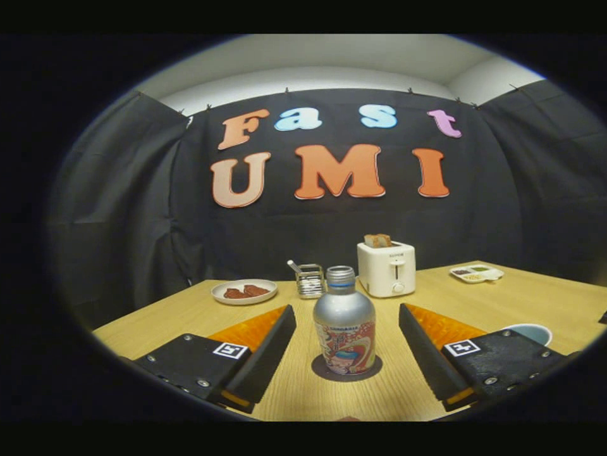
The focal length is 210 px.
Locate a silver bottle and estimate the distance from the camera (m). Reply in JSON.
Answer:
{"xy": [345, 323], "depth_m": 0.189}

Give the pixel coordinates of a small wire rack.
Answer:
(310, 281)

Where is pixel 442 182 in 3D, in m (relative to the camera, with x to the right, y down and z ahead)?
(0.611, -0.248, 0.754)

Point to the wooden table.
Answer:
(551, 297)

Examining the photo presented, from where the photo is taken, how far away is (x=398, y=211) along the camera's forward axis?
79.2cm

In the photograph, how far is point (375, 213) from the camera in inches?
31.73

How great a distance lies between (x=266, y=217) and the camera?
0.880 meters

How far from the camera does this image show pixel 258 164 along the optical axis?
2.881 ft

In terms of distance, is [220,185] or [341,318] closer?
[341,318]

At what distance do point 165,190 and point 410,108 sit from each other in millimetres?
1325

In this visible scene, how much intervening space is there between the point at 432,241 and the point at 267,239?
0.714 meters

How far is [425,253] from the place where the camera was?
0.773 meters

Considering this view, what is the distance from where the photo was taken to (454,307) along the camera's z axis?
0.344 meters

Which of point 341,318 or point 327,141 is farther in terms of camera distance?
point 327,141

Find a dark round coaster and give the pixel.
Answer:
(321,370)

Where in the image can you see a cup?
(531, 332)

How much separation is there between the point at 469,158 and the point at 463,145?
8.3 cm

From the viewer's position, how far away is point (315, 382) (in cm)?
19.7

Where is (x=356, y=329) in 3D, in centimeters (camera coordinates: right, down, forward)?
(5.1, 12.2, 18.8)

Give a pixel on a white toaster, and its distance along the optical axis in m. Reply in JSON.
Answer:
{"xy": [386, 269], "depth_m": 0.467}

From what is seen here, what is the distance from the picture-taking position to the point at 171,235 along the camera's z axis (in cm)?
90.2

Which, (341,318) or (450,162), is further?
(450,162)

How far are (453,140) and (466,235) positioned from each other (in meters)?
0.546
